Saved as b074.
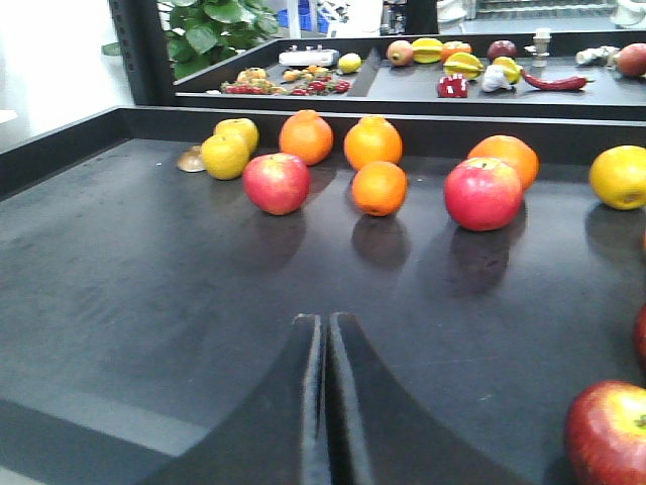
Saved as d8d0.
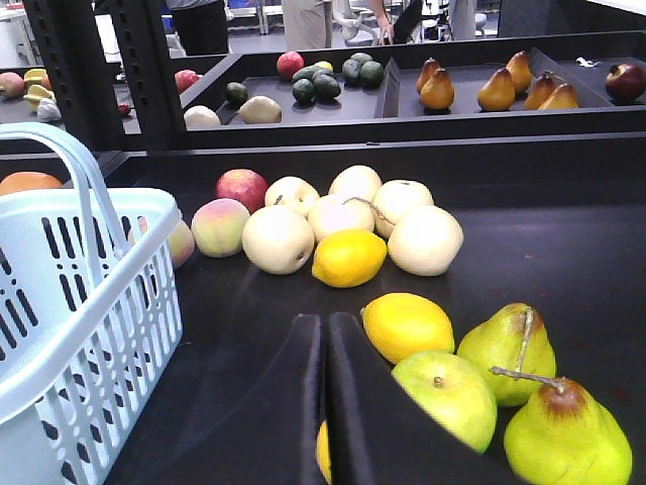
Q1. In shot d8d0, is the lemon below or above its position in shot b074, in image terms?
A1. Below.

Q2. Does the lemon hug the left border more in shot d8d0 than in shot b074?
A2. No.

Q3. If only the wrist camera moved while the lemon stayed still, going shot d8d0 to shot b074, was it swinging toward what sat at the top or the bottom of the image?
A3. The bottom.

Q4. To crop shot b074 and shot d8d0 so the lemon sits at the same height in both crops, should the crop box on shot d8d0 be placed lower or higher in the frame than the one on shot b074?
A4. Lower.

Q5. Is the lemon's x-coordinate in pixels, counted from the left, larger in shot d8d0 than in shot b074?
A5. Yes.

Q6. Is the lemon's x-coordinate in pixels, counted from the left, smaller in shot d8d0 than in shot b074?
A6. No.

